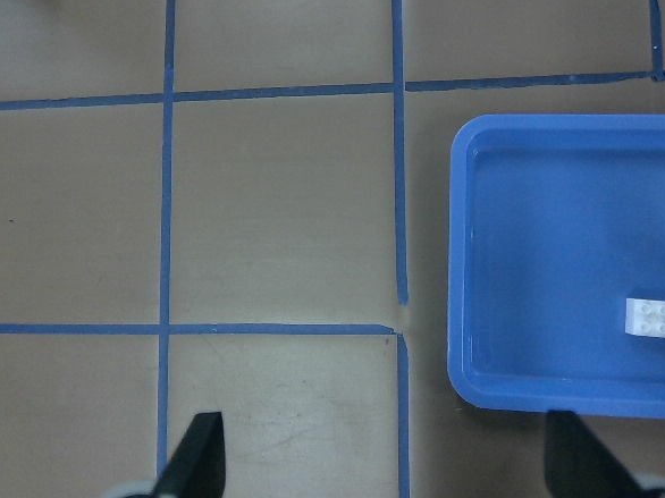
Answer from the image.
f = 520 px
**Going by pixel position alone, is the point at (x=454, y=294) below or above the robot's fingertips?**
Above.

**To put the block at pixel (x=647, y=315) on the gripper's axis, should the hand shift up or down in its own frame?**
Down.

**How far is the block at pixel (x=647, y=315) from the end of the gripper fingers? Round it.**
40 centimetres.

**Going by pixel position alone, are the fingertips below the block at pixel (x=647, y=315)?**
Yes.

